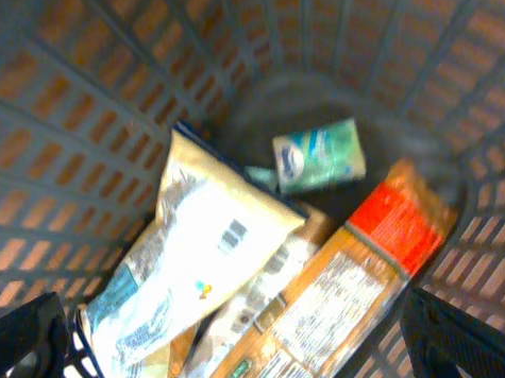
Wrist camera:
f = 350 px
Input: Relative to the gripper, which way, right or left in the camera view, is the teal packet located at (318, 154)'s sideways misalignment?
A: left B: right
Output: B
Input: In the camera view, is neither 'the gripper is left of the teal packet located at (318, 154)' nor 'the teal packet located at (318, 154) is right of the gripper' false?
A: no B: yes
Output: B
